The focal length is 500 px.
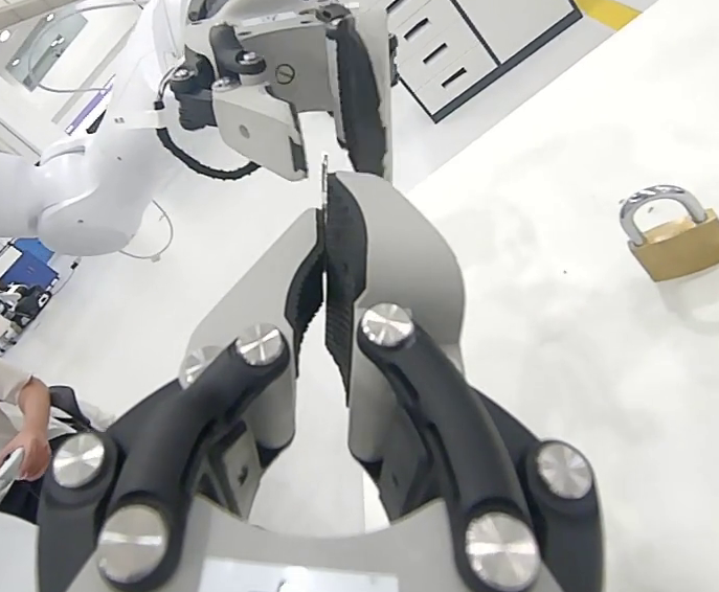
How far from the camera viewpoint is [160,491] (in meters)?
0.067

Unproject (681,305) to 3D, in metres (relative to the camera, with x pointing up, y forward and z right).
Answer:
(-0.004, 0.286, 0.171)

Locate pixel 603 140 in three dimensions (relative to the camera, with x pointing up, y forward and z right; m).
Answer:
(0.122, 0.399, 0.193)

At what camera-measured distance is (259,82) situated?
0.623 feet

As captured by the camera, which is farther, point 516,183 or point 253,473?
point 516,183

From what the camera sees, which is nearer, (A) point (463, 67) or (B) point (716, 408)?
(B) point (716, 408)

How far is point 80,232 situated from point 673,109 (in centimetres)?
49.1

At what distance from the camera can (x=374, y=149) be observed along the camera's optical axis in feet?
0.570

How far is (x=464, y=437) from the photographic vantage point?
7.6 cm

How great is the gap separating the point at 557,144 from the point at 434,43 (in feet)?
6.241

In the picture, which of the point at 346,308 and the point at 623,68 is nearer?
the point at 346,308

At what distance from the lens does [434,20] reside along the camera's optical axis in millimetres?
2002

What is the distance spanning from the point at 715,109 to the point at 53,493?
41.8cm

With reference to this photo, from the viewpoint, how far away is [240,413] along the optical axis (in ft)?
0.270

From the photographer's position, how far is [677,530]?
0.770 ft

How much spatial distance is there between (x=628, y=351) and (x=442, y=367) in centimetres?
24.8

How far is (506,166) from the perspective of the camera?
0.470m

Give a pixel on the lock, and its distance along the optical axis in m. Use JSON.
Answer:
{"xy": [677, 234], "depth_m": 0.277}

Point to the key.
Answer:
(324, 168)
